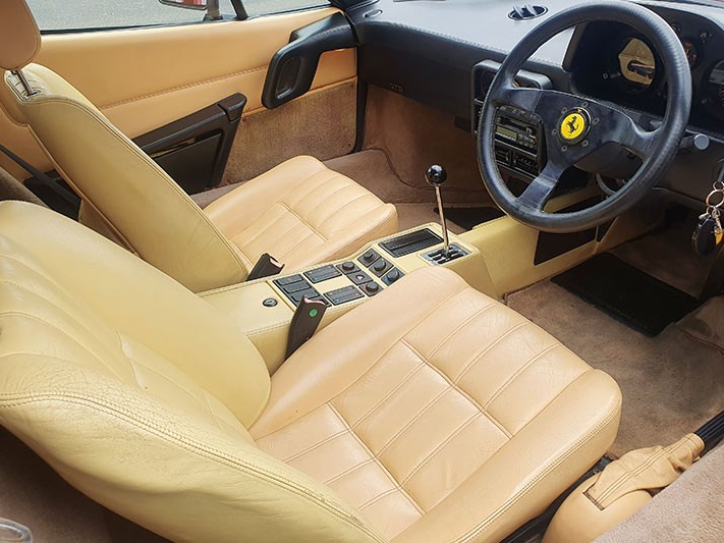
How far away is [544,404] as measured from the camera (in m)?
1.03

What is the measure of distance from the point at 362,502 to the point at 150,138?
140 centimetres

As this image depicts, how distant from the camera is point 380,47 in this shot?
2.19m

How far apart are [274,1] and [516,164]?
1078 mm

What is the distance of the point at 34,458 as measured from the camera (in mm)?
592

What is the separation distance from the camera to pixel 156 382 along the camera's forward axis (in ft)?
2.48

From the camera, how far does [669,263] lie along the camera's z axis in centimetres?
200

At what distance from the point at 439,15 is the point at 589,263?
0.98 metres

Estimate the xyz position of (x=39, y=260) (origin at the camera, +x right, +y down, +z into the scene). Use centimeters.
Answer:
(-40, -1, 77)

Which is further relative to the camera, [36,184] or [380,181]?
[380,181]

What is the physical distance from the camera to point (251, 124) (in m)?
2.16

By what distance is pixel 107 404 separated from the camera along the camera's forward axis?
0.49 meters

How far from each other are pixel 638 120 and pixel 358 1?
1266mm

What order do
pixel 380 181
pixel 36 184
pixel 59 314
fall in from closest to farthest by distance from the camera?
pixel 59 314 < pixel 36 184 < pixel 380 181

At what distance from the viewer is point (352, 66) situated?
7.69 ft

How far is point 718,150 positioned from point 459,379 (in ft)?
2.31

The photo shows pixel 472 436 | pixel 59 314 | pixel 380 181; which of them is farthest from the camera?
pixel 380 181

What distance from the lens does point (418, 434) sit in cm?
107

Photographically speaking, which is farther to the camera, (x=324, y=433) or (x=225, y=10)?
(x=225, y=10)

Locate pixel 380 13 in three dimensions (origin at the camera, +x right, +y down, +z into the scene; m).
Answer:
(0.07, -0.93, 2.20)

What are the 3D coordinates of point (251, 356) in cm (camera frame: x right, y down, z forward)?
(-19, 15, 107)

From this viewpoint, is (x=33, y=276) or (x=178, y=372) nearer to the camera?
(x=33, y=276)

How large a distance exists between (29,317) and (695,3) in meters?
1.52
